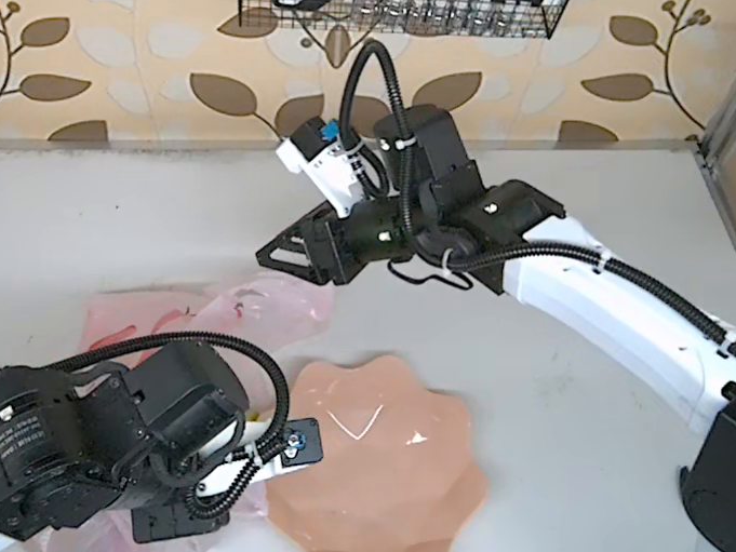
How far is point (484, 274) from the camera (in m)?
0.611
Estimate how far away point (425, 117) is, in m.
0.646
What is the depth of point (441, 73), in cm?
116.8
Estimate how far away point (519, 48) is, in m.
1.134
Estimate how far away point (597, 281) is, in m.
0.555
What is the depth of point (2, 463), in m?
0.416
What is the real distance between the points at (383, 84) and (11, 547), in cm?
41.1
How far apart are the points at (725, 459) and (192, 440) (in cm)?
32.0
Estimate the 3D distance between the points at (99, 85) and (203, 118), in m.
0.160
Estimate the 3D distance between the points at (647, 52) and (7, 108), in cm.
94.8
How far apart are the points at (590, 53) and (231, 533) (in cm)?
80.4
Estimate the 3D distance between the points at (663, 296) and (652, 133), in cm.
80.9
